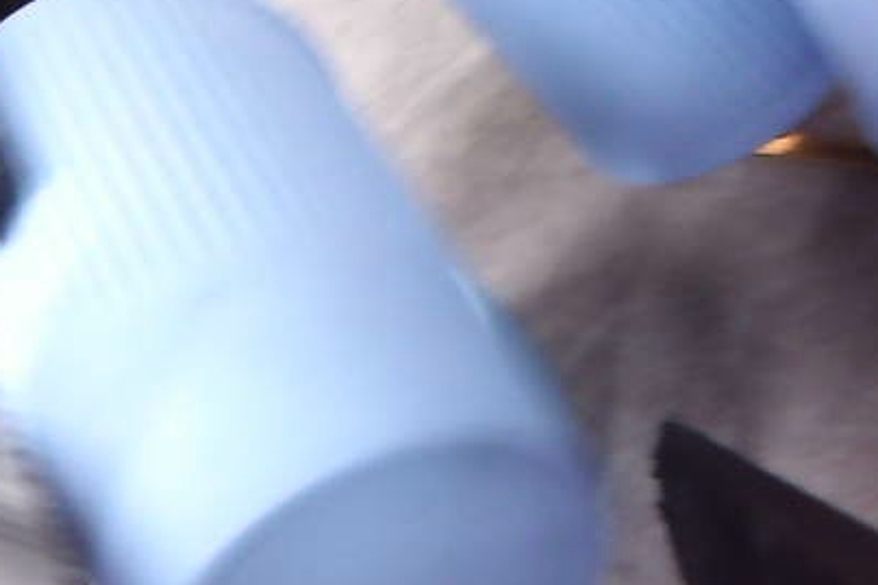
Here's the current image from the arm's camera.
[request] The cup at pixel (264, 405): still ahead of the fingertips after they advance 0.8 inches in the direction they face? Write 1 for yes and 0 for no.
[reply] 0
